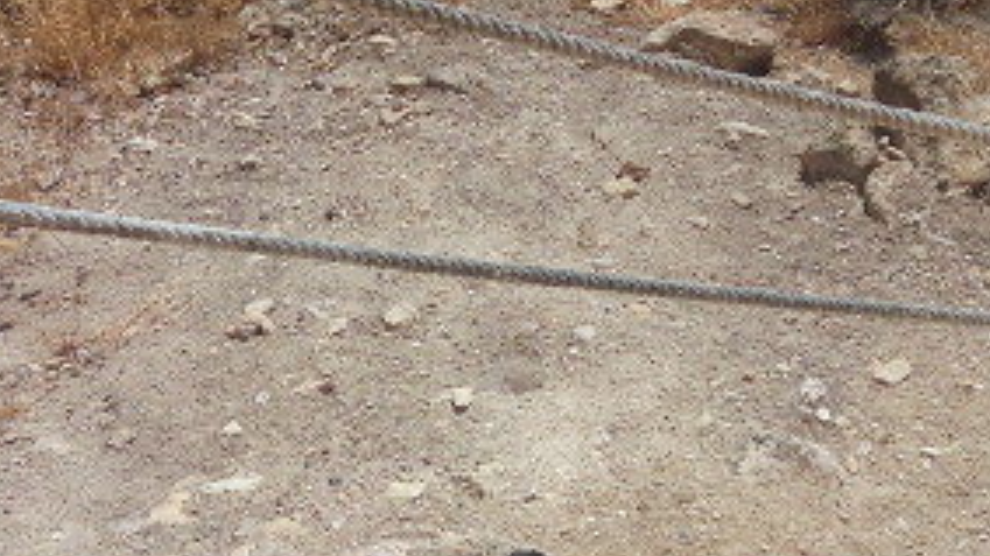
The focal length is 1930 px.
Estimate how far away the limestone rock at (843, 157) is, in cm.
535.2
